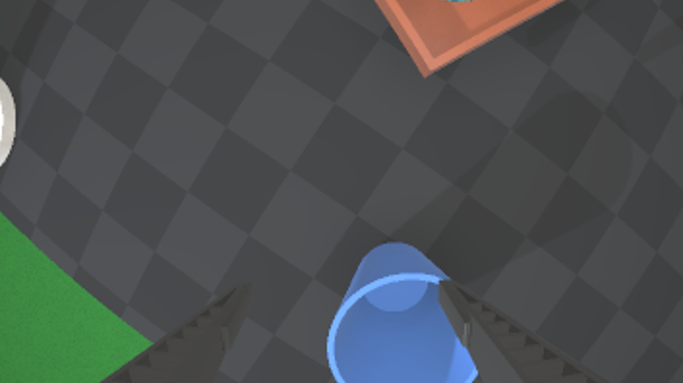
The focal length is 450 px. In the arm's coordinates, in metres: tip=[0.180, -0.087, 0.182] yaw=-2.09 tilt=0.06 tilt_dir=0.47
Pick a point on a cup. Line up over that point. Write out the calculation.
Cup: pixel (397, 335)
Spot straight below the gripper: (354, 225)
Error right in the image: about 0.028 m
Error up in the image: about -0.066 m
Image right, in the arm's axes = (cos(yaw), sin(yaw)) = (cos(-2.09), sin(-2.09)) = (-0.496, -0.868)
Image up, in the arm's axes = (-sin(yaw), cos(yaw)) = (0.868, -0.496)
Move = error right * image right + error up * image up = 0.028 * (-0.496, -0.868) + (-0.066) * (0.868, -0.496) = (-0.071, 0.008) m
Target = tip + move = (0.180, -0.087) + (-0.071, 0.008) = (0.109, -0.079) m
Length of the move = sqrt((-0.071)^2 + 0.008^2) = 0.071 m
Lined up before moving (within 0.02 m)? 0.071 >= 0.02, so no
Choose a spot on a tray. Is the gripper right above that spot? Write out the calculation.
Tray: pixel (436, 18)
Spot straight below the gripper: (354, 225)
Error right in the image: about 0.058 m
Error up in the image: about 0.141 m
Image right, in the arm's axes = (cos(yaw), sin(yaw)) = (cos(-2.09), sin(-2.09)) = (-0.496, -0.868)
Image up, in the arm's axes = (-sin(yaw), cos(yaw)) = (0.868, -0.496)
Move = error right * image right + error up * image up = 0.058 * (-0.496, -0.868) + 0.141 * (0.868, -0.496) = (0.094, -0.120) m
Target = tip + move = (0.180, -0.087) + (0.094, -0.120) = (0.274, -0.207) m
Length of the move = sqrt(0.094^2 + (-0.120)^2) = 0.152 m
Lined up (within 0.02 m)? 0.152 >= 0.02, so no
